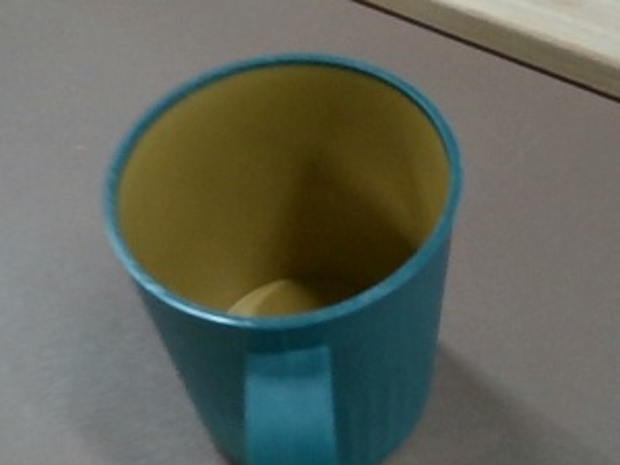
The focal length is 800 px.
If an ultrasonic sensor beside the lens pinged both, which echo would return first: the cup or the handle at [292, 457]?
The handle.
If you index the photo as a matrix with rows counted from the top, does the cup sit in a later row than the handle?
No.
